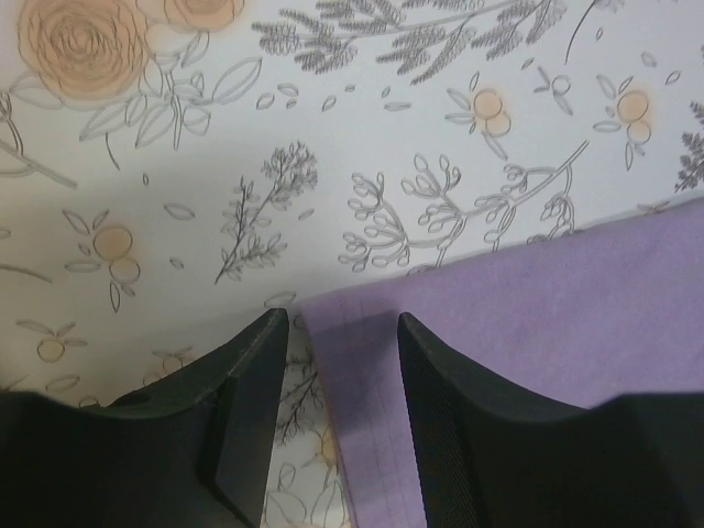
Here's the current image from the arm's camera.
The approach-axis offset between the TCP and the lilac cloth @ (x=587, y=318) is 11 mm.
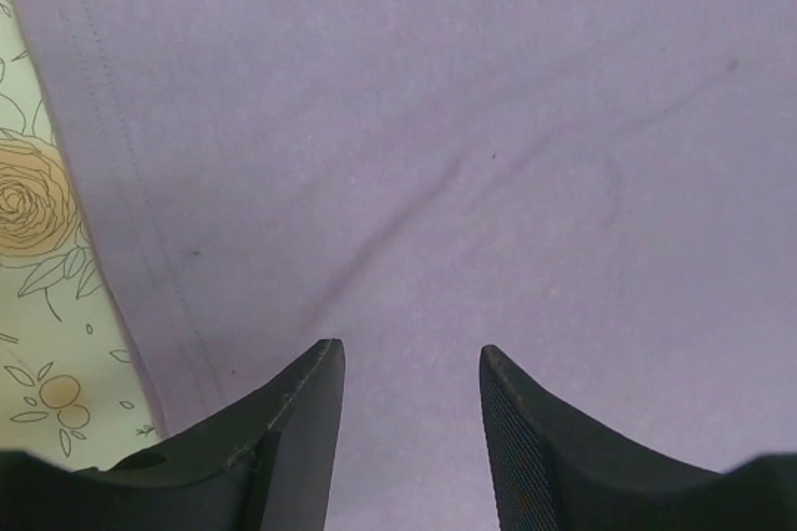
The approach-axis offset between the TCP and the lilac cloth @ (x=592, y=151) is 111 mm.
